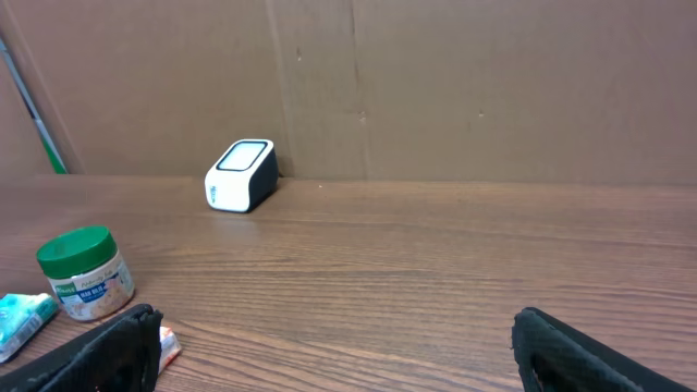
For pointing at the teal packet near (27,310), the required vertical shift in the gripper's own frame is down.
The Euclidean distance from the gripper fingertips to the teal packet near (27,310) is 0.438m.
